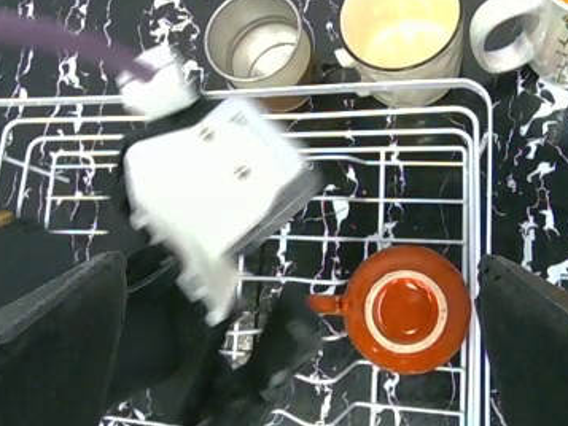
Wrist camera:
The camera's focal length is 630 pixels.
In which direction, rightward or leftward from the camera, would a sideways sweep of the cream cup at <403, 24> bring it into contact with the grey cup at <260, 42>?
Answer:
leftward
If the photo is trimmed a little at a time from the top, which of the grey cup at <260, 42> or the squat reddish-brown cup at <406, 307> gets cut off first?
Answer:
the grey cup
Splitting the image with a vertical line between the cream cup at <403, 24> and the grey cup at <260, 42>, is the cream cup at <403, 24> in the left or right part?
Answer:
right
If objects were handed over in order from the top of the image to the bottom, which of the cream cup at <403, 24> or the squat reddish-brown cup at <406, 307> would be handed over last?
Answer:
the squat reddish-brown cup
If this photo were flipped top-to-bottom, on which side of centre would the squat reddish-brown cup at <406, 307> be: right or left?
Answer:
right
